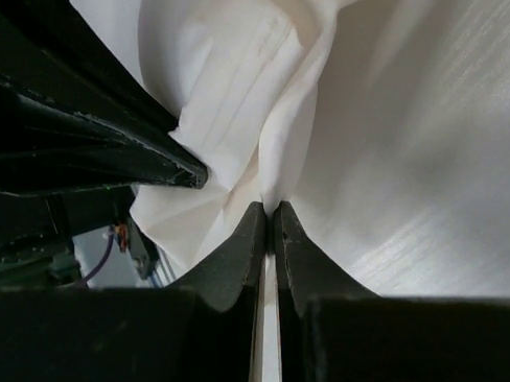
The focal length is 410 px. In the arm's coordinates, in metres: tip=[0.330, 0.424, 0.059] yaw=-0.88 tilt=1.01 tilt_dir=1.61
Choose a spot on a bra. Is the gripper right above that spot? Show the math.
Bra: pixel (251, 77)
Going straight down, the gripper lands at: (347, 183)
Gap right in the picture: about -0.002 m
Gap up in the picture: about 0.048 m
Picture right, in the arm's axes = (cos(yaw), sin(yaw)) = (cos(-0.88), sin(-0.88)) = (0.637, -0.771)
Picture up, in the arm's axes = (-sin(yaw), cos(yaw)) = (0.771, 0.637)
Move = gap right * picture right + gap up * picture up = -0.002 * (0.637, -0.771) + 0.048 * (0.771, 0.637) = (0.036, 0.032) m
Target = tip + move = (0.330, 0.424) + (0.036, 0.032) = (0.366, 0.456) m
Distance to move = sqrt(0.036^2 + 0.032^2) = 0.048 m
Lined up (within 0.02 m)? 0.048 >= 0.02, so no
